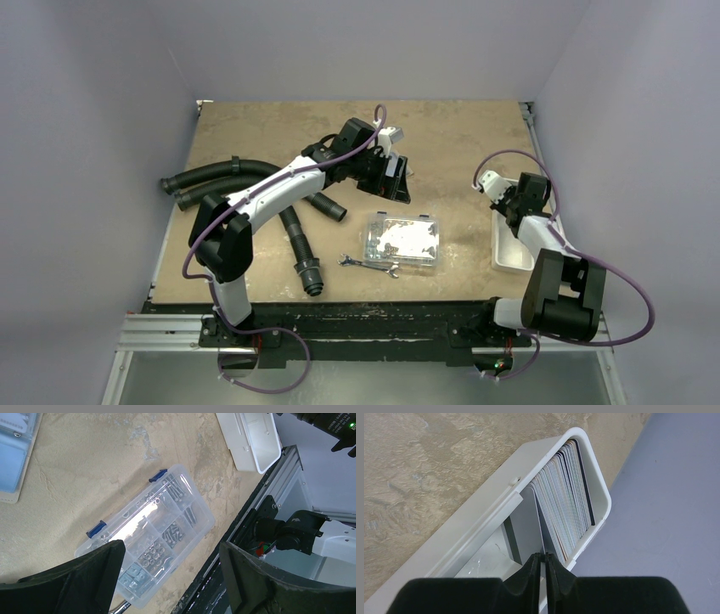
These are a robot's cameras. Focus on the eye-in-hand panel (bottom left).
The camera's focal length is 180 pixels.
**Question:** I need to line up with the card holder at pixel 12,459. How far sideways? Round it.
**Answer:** 18 cm left

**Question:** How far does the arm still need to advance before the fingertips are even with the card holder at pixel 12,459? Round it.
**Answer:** 10 cm

